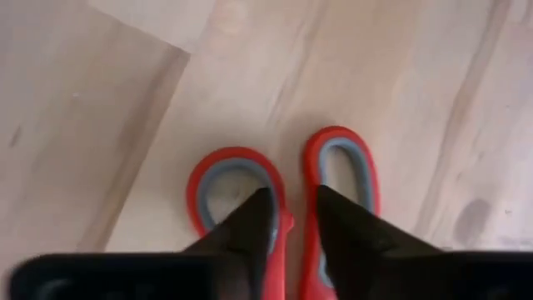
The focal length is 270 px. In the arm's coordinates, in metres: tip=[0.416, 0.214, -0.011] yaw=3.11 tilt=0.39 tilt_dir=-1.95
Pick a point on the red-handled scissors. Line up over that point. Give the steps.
Red-handled scissors: pixel (279, 196)
Going straight down, the gripper lands at: (297, 196)
Error right in the picture ≈ -0.010 m
Error up in the picture ≈ 0.003 m
Picture right, in the arm's axes = (cos(yaw), sin(yaw)) = (cos(3.11), sin(3.11)) = (-1.000, 0.032)
Picture up, in the arm's axes = (-sin(yaw), cos(yaw)) = (-0.032, -1.000)
Move = error right · picture right + error up · picture up = -0.010 · (-1.000, 0.032) + 0.003 · (-0.032, -1.000) = (0.010, -0.003) m
New position = tip + move = (0.416, 0.214) + (0.010, -0.003) = (0.426, 0.211) m
Distance to move = √(0.010² + (-0.003)²) = 0.010 m
Lined up before moving (within 0.02 m)? 0.010 < 0.02, so yes
